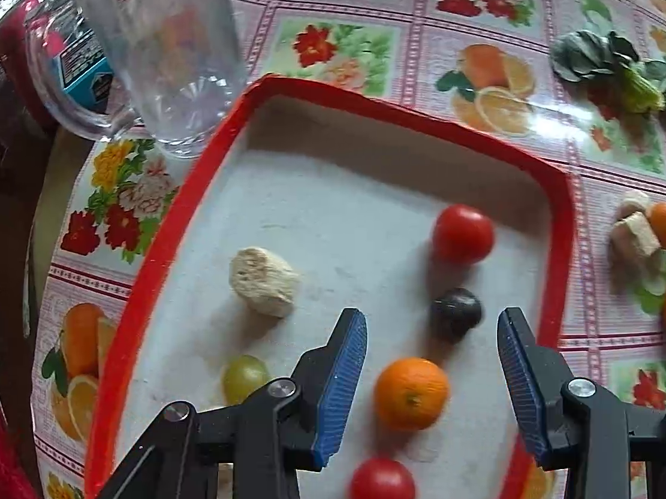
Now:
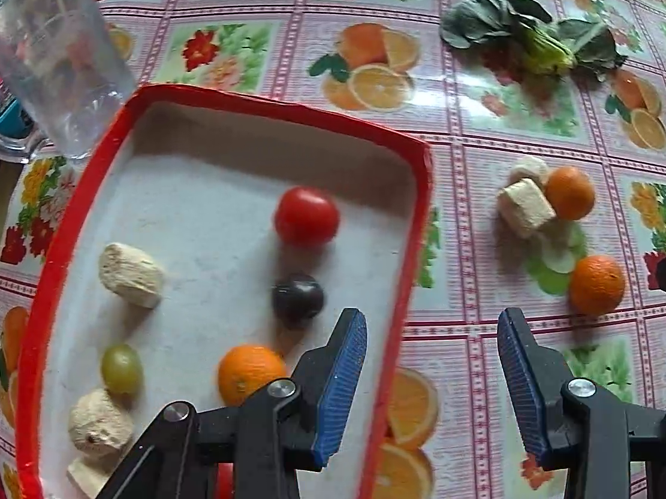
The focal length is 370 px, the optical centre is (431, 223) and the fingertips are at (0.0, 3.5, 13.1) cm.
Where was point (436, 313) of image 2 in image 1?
[565, 328]
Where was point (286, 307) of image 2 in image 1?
[450, 321]
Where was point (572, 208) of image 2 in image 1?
out of view
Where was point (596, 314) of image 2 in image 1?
out of view
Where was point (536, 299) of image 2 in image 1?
[638, 317]
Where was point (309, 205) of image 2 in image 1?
[468, 222]
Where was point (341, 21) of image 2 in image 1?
[461, 39]
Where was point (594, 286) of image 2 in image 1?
out of view
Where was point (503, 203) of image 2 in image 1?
[620, 233]
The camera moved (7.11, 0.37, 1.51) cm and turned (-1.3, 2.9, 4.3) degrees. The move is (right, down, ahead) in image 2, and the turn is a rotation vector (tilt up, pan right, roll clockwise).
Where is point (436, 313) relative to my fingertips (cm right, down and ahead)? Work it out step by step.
Same point in image 1: (565, 328)
Lens distortion: too large to triangulate
Depth ≈ 19.5 cm
Right of the camera ≈ 0.3 cm
Down from the camera ≈ 4.9 cm
Offset = (right, down, depth) − fingertips = (0.3, 4.9, 19.5) − (0.0, 3.5, 13.1) = (0.3, 1.4, 6.4) cm
Would closing now pinch that exact spot? no
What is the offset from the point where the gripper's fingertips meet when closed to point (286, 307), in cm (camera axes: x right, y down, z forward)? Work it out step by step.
Same point in image 1: (450, 321)
Lens distortion: too large to triangulate
Depth ≈ 15.8 cm
Right of the camera ≈ -6.7 cm
Down from the camera ≈ 3.9 cm
Offset = (right, down, depth) − fingertips = (-6.7, 3.9, 15.8) − (0.0, 3.5, 13.1) = (-6.7, 0.4, 2.7) cm
Would closing now pinch that exact spot? no
